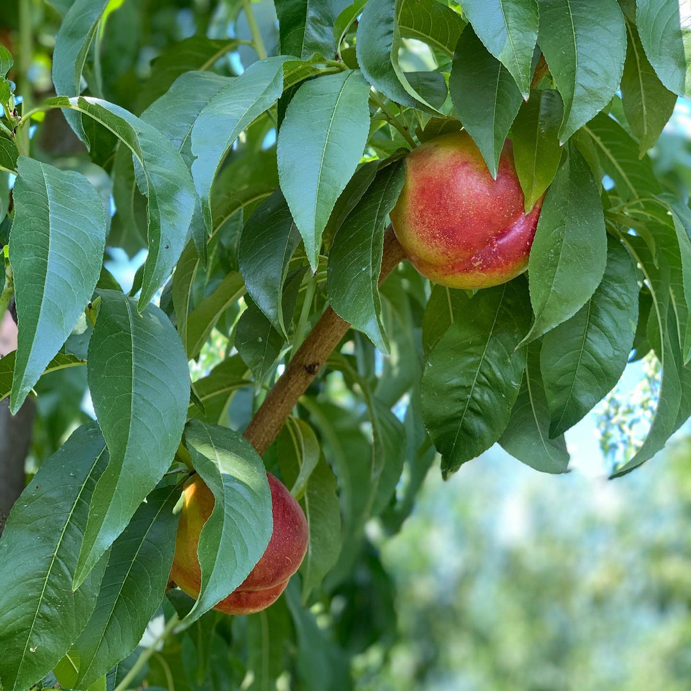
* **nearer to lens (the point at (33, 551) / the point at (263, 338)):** the point at (33, 551)
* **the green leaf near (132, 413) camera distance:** 550 mm
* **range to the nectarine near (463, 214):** 605 mm
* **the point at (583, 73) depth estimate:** 583 mm
